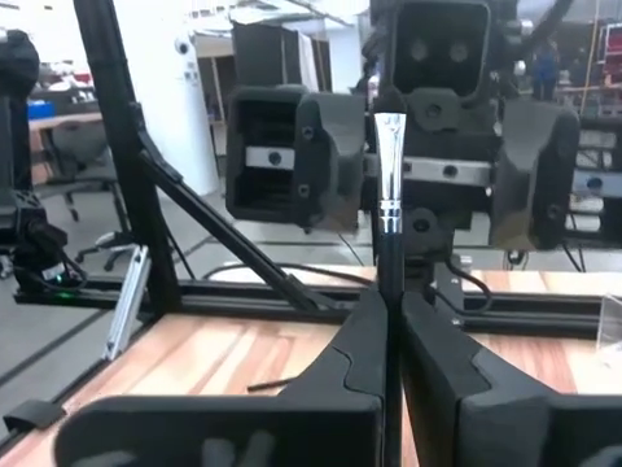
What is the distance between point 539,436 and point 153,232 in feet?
1.97

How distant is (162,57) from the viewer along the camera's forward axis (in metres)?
3.95

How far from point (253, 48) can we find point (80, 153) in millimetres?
1628

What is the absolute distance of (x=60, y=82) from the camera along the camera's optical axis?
3.81 meters

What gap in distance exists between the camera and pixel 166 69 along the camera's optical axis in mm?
3978

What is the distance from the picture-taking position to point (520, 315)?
19.34 inches

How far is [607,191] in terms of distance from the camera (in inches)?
6.60

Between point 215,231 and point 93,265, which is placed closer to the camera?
point 215,231

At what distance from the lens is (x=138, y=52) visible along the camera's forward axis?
3.81m

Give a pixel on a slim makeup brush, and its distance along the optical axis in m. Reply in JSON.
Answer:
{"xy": [388, 164], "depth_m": 0.099}

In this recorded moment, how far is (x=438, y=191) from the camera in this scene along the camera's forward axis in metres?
0.19

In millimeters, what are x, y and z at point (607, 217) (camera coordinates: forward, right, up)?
(171, 129, 7)

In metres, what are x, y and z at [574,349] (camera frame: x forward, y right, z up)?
(0.445, 0.297, -0.131)

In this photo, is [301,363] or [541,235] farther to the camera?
[301,363]

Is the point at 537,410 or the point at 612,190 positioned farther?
the point at 612,190

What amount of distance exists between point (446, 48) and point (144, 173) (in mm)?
459

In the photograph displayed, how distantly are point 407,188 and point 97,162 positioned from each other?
352.1cm

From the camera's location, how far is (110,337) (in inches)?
21.81
